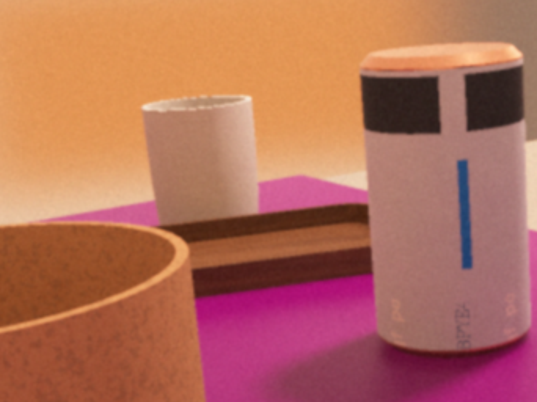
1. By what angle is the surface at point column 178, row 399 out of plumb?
about 0 deg
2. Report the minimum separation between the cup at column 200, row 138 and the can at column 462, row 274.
about 21 cm
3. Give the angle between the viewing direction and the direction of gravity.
about 79 deg
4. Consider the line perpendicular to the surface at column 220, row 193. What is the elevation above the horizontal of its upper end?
about 3 deg
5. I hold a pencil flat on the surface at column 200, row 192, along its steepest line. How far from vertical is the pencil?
about 3 deg
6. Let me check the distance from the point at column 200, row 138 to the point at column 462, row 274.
about 28 cm
